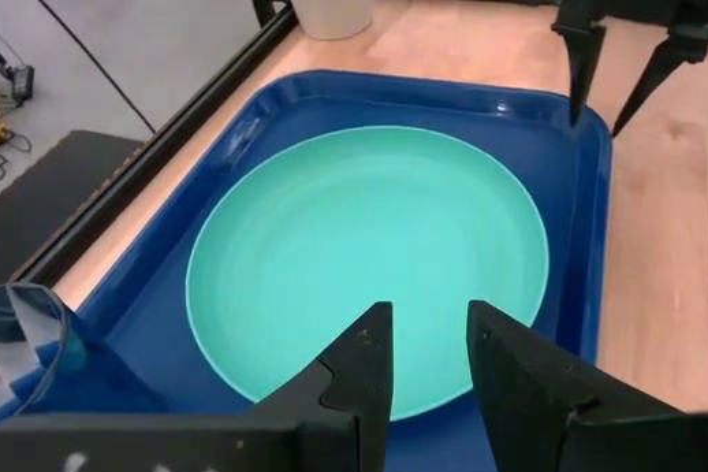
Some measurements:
Distance from the end of the fingers to the plate at (357, 246), please. Use centimeters. Format: JSON
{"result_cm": 24.7}
